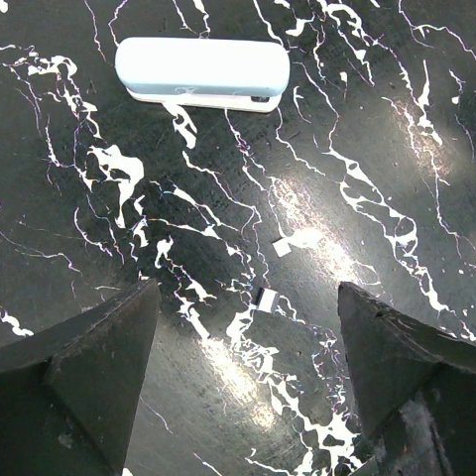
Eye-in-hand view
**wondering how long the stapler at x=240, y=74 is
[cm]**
about 10.3 cm

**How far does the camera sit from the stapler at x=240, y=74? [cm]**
about 22.6 cm

